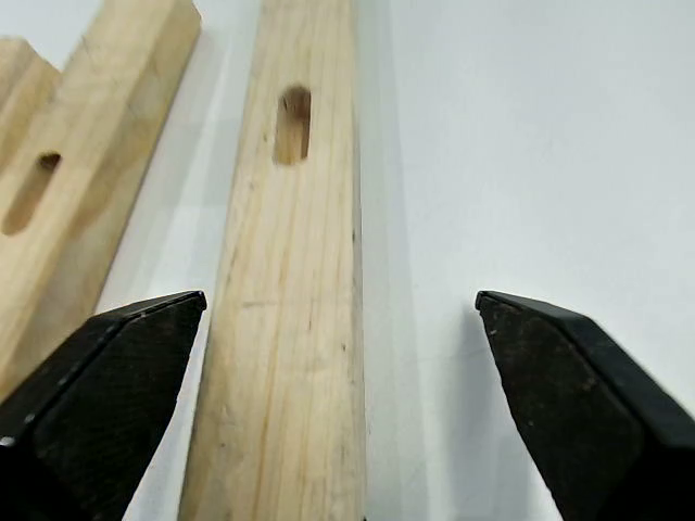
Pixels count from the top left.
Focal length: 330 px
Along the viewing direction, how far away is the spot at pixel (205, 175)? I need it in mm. 144 mm.
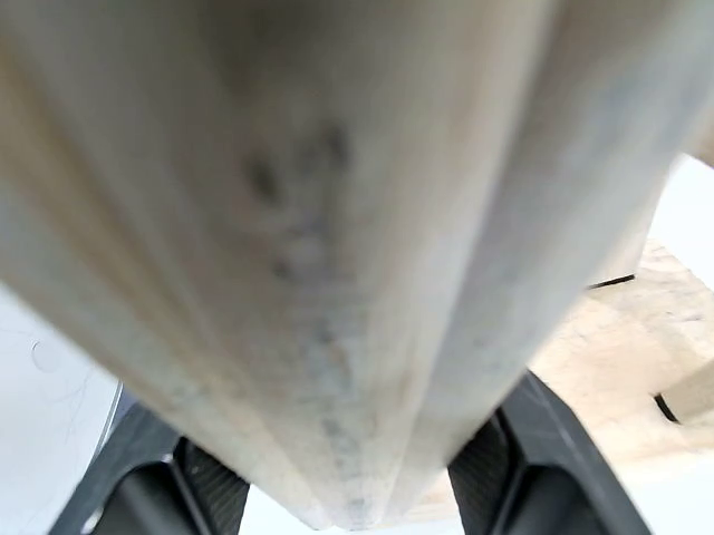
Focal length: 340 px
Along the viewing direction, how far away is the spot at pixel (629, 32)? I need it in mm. 27 mm.
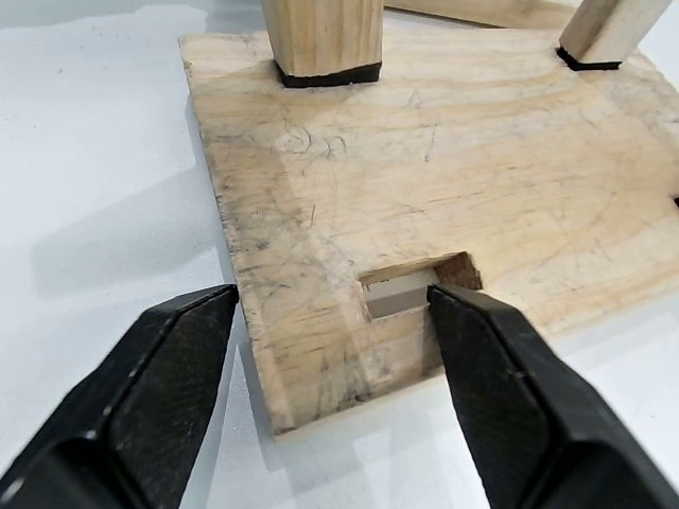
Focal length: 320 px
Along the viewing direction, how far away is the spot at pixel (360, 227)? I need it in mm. 107 mm.
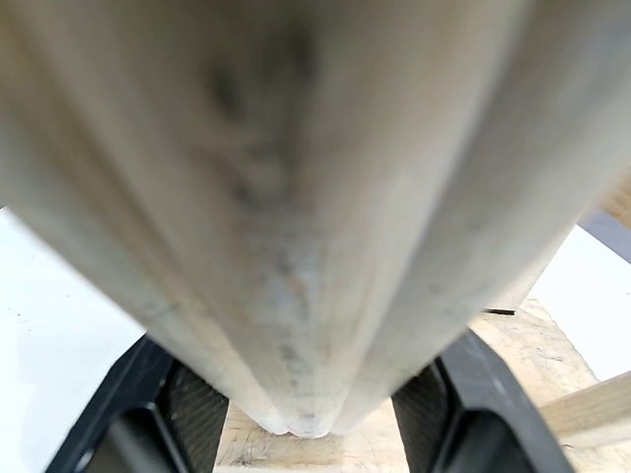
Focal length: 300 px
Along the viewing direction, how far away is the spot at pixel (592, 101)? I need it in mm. 33 mm.
